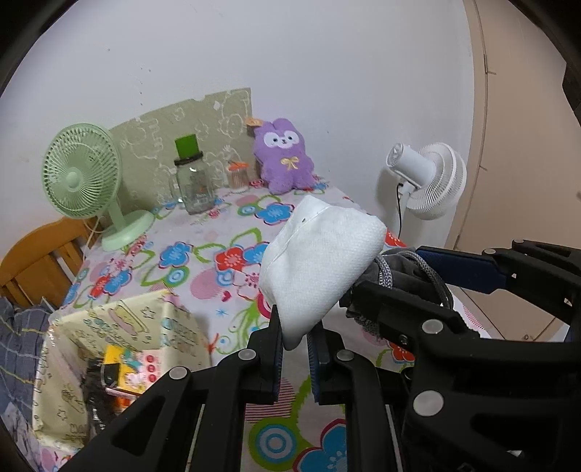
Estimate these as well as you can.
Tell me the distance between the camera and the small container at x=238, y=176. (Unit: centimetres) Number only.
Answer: 54.7
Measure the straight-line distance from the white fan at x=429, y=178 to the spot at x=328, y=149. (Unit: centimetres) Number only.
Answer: 34.9
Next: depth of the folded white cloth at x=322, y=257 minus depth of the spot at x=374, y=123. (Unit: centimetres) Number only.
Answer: -55.3
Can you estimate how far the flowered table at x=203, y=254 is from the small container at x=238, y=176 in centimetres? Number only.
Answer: 26.5
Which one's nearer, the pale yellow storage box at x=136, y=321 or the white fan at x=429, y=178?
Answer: pale yellow storage box
